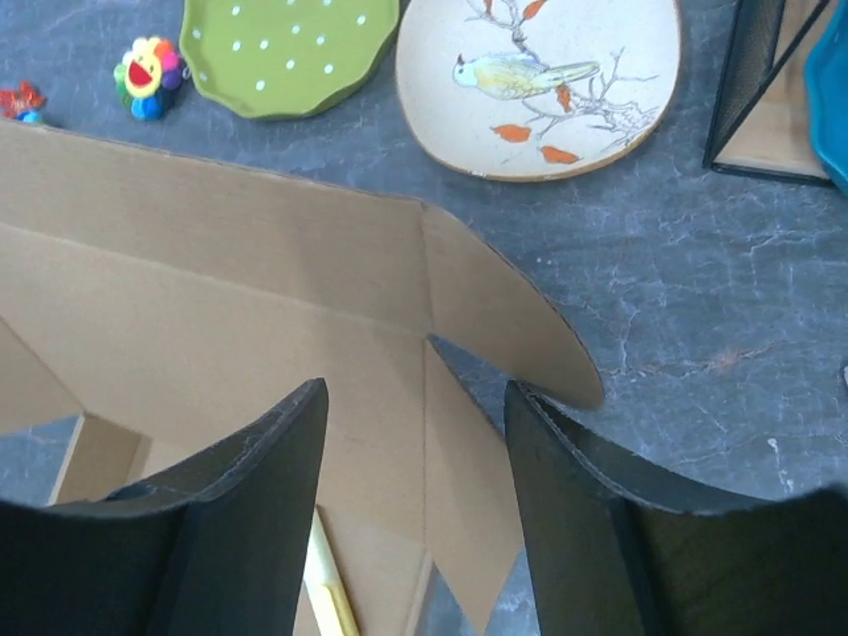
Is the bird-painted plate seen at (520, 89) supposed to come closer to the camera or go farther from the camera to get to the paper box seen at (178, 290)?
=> Closer.
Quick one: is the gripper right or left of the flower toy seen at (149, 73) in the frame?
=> Right.
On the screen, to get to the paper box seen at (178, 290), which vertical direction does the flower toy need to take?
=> Down.
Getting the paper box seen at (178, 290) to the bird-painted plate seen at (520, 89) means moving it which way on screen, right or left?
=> Right.
